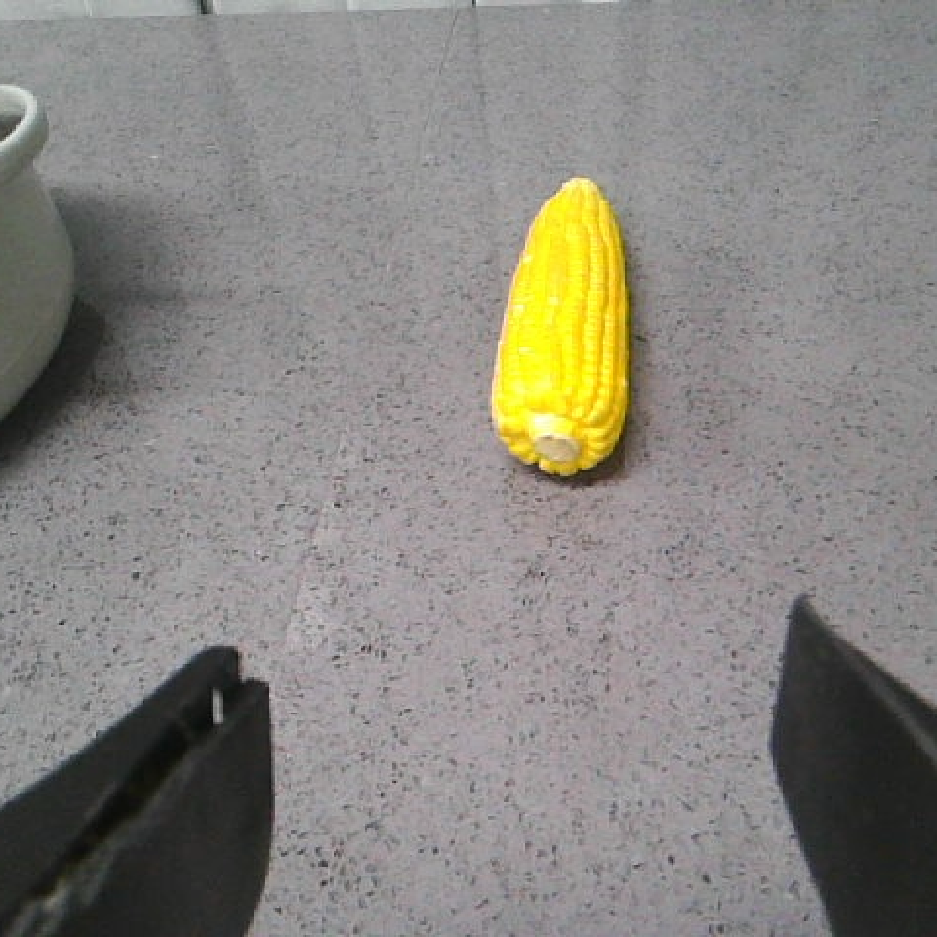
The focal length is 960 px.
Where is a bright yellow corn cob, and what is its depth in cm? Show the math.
Location: (563, 362)
Opposite edges: (502, 326), (627, 326)
Span in pixels = 627 - 502 = 125 px
Actual span ≈ 5.0 cm
Distance = focal length * actual span / span in pixels = 960 * 5.0 / 125 = 38.4 cm
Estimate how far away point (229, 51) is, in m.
0.66
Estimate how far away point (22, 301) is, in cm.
38.1
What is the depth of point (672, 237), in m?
0.48
